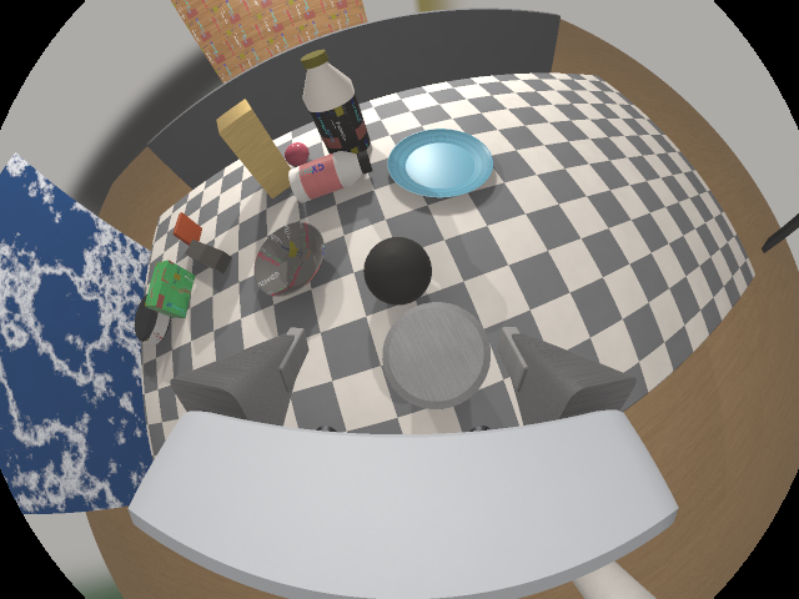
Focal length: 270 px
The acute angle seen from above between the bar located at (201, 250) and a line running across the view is 22°.
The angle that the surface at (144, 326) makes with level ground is 2°.
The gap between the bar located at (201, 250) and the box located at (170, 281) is 2.2 cm.
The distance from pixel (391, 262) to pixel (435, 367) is 12.0 cm.
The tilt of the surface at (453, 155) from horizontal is 0°.
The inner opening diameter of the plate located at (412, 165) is 13.8 cm.
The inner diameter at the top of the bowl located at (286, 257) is 9.2 cm.
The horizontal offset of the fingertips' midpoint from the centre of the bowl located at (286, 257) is 19.0 cm.
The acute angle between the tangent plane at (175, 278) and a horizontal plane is 90°.
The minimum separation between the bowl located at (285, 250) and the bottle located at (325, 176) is 4.1 cm.
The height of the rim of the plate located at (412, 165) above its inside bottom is 1.0 cm.
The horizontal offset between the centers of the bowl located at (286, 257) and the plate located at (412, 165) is 22.8 cm.
